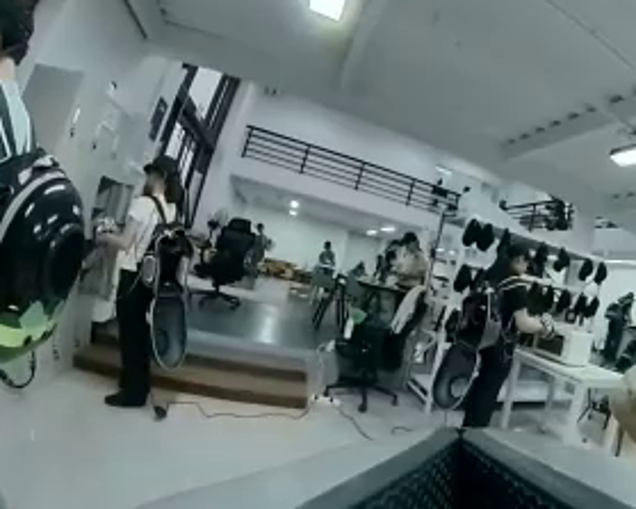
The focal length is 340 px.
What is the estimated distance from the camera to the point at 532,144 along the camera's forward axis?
2850 millimetres

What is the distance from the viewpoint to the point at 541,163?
331.8 centimetres

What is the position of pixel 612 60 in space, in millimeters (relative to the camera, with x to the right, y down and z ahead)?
(1780, -1353, 1510)

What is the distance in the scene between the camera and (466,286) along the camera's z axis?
279.6 cm

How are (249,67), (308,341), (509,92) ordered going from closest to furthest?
(509,92) < (249,67) < (308,341)

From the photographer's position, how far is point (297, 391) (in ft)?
9.21

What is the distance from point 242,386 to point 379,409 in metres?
1.12

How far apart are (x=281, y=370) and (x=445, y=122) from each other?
9.692 feet

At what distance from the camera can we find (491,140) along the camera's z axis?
3.38 meters

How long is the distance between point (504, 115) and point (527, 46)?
103.0 cm

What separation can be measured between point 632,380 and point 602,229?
4.83 meters

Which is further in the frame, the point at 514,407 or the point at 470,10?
the point at 514,407

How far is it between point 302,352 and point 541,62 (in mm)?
3167

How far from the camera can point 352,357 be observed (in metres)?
3.01

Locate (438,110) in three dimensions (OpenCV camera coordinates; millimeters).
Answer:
(1126, -1478, 3199)

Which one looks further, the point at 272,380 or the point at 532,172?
the point at 532,172

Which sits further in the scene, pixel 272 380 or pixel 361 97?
pixel 361 97

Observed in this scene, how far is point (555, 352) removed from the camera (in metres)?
2.17

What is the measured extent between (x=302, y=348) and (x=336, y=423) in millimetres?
1062

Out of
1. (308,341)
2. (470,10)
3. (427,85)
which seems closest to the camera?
(470,10)

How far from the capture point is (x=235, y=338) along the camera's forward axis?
10.984 ft

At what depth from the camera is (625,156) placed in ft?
6.23

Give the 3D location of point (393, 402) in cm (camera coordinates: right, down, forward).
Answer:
(61.4, 136.4, 299.2)
